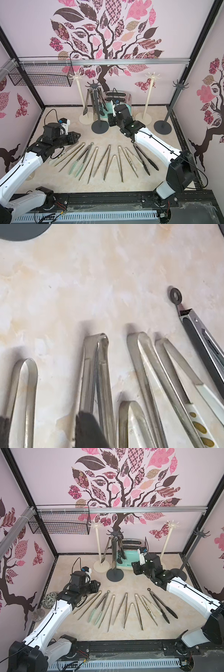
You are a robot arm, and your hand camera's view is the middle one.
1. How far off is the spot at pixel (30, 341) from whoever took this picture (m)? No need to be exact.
about 0.31 meters
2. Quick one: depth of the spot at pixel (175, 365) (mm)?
about 457 millimeters
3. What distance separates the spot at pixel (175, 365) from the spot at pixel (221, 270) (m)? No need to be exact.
about 0.22 meters
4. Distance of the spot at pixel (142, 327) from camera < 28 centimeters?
no
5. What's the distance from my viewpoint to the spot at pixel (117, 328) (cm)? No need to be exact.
about 40 centimeters
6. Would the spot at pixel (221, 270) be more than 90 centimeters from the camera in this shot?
no
